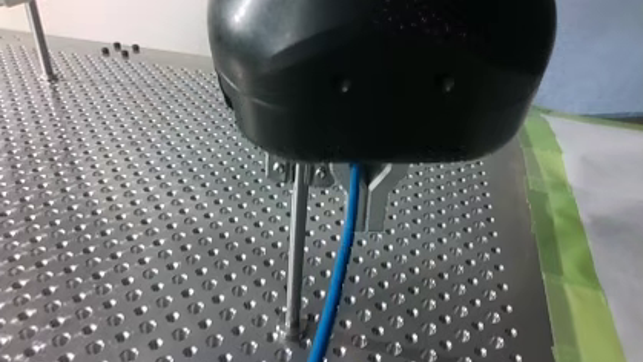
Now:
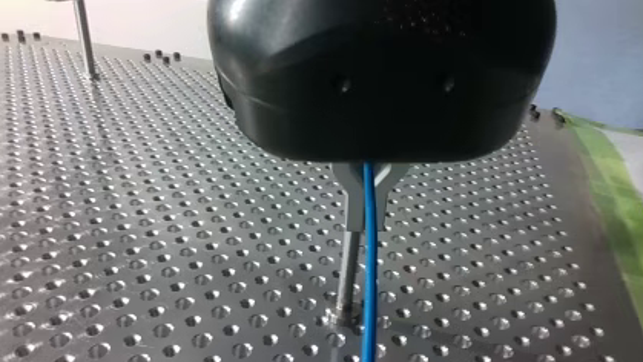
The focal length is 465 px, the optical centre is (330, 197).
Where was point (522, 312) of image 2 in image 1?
[449, 316]
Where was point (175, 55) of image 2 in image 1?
[134, 48]
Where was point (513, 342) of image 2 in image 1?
[438, 347]
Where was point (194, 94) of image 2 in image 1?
[153, 94]
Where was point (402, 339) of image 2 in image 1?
[342, 350]
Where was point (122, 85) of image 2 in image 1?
[80, 86]
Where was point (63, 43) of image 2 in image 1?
[17, 37]
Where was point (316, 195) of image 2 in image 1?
[272, 205]
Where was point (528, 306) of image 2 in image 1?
[455, 310]
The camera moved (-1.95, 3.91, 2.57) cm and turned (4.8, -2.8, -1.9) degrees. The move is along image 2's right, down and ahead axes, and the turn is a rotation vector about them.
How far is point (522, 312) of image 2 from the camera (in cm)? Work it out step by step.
Same point in image 1: (449, 316)
Lens distortion: small
Without the rotation = (449, 316) rotated by (-4.8, 2.8, 1.9) degrees = (472, 365)
Parallax in y = 365 - 312 = 53 px
Pixels from centre = 365 - 197 = 168 px
Depth = (focal length × move down - pixels from centre × move ahead) / parallax = (465 × 3.91 - 168 × 2.57) / 53 = (1818.15 - 431.76) / 53 = 1386.39 / 53 = 26.2 cm
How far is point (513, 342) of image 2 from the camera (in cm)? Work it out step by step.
Same point in image 1: (438, 347)
Lens distortion: small
Without the rotation = (438, 347) rotated by (-4.8, 2.8, 1.9) degrees = (460, 398)
Parallax in y = 398 - 342 = 56 px
Pixels from centre = 398 - 197 = 201 px
Depth = (focal length × move down - pixels from centre × move ahead) / parallax = (465 × 3.91 - 201 × 2.57) / 56 = (1818.15 - 516.57) / 56 = 1301.58 / 56 = 23.2 cm
